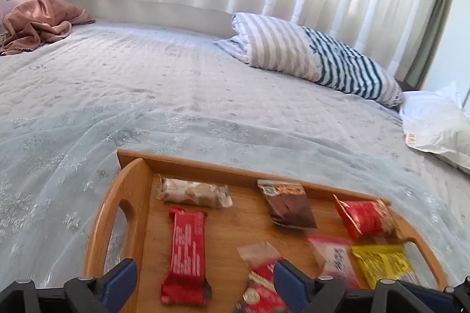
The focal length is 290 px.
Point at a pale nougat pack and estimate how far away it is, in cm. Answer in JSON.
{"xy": [193, 191], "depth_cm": 27.3}
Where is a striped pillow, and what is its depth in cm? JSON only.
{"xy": [316, 54], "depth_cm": 101.4}
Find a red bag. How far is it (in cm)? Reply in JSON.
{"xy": [365, 216], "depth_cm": 28.9}
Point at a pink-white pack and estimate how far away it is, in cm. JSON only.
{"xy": [332, 259], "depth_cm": 23.2}
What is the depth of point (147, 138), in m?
0.369
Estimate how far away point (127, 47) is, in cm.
79.1
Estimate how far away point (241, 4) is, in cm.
123.3
